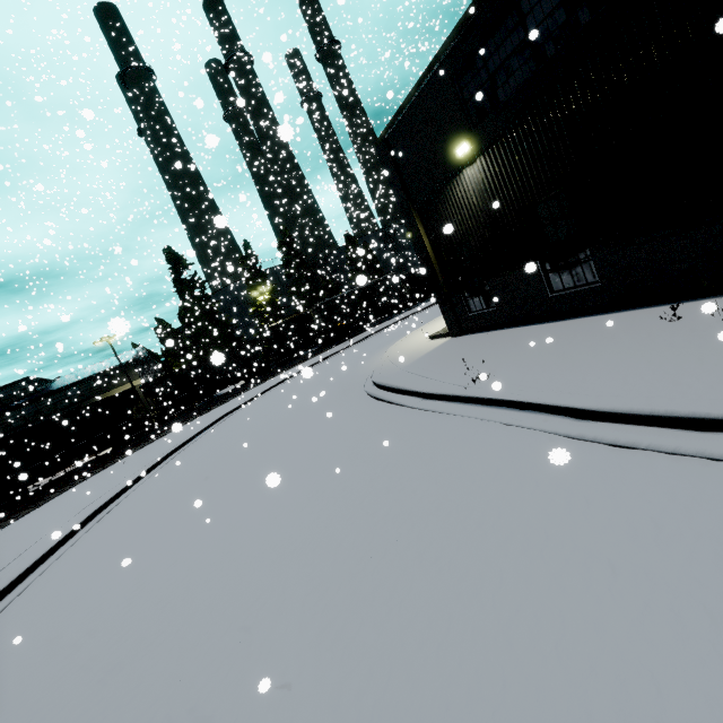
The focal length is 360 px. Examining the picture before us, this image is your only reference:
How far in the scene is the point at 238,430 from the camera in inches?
644

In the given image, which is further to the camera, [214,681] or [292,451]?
[292,451]

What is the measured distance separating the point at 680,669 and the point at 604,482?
193cm

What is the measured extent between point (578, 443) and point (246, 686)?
15.2ft

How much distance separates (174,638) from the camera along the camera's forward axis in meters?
4.48

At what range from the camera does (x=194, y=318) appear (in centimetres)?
4700

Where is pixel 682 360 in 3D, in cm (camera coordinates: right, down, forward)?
(458, -1, 516)

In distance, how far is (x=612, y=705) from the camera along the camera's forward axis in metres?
2.17

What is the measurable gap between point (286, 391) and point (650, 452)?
66.4 feet

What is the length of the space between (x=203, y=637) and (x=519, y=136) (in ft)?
37.8

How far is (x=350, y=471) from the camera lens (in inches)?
276

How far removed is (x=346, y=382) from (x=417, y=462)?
34.8 ft

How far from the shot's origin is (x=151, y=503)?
10.9 metres

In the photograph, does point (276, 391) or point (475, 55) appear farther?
point (276, 391)

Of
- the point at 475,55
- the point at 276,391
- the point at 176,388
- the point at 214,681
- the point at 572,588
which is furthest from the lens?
the point at 176,388

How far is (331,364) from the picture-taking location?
26.6 metres

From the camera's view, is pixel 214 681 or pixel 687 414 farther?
pixel 687 414

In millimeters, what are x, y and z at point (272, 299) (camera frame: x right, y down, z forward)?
(-11514, -7994, 46938)

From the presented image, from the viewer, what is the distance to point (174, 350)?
42.2 meters

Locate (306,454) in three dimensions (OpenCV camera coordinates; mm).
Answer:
(-1377, 2342, 9086)

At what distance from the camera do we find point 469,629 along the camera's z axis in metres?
2.99

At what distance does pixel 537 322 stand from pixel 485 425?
5.85 m

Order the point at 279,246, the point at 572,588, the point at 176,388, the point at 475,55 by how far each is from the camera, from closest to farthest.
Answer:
the point at 572,588
the point at 475,55
the point at 176,388
the point at 279,246
